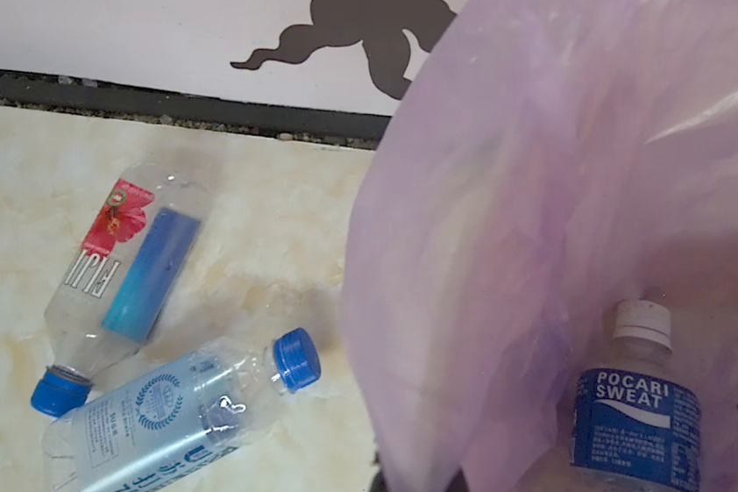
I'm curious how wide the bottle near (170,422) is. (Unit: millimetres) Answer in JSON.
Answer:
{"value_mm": 59}
